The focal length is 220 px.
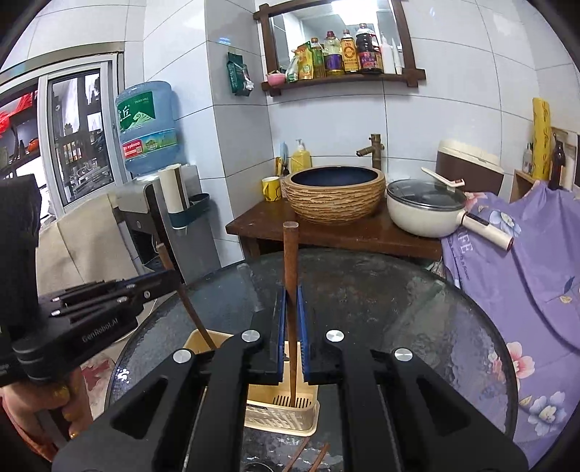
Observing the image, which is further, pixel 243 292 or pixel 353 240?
pixel 353 240

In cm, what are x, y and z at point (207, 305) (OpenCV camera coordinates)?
(-19.5, 16.7, 48.5)

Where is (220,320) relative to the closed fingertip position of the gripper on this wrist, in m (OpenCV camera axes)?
(-0.149, 0.147, 0.310)

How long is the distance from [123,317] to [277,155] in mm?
1171

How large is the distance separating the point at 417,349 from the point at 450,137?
0.915m

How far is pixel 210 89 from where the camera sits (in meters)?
0.696

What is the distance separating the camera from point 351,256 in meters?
0.600

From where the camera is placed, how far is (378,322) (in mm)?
385

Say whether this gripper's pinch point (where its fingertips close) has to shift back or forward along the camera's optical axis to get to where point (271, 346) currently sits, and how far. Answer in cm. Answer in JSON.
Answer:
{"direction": "back", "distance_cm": 5.6}

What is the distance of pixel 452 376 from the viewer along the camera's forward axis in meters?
0.237

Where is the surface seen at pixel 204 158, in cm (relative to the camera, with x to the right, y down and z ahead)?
(-36.3, -32.2, 86.2)

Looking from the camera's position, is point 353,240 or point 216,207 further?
point 216,207

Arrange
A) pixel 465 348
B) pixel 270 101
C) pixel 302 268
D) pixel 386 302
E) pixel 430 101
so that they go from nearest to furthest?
pixel 465 348, pixel 386 302, pixel 302 268, pixel 430 101, pixel 270 101

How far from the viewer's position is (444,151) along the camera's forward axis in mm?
645

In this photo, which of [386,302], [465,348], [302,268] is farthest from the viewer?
[302,268]

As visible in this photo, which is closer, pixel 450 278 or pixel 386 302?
pixel 386 302

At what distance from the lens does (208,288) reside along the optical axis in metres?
0.543

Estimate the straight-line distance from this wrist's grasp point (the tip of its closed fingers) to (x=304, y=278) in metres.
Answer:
0.419

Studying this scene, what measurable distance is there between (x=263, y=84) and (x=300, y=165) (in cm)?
47.0

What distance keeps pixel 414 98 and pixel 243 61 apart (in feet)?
2.606

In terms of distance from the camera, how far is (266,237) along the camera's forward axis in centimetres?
81.9

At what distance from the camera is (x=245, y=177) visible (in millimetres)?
979

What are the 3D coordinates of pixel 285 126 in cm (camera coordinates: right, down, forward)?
(-2.1, -56.1, 106.4)

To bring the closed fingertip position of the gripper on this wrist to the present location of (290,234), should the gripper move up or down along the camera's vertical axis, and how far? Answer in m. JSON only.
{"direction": "up", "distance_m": 0.037}

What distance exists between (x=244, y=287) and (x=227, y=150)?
588mm

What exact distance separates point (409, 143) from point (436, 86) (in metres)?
0.322

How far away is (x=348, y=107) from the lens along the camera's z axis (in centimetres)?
89.2
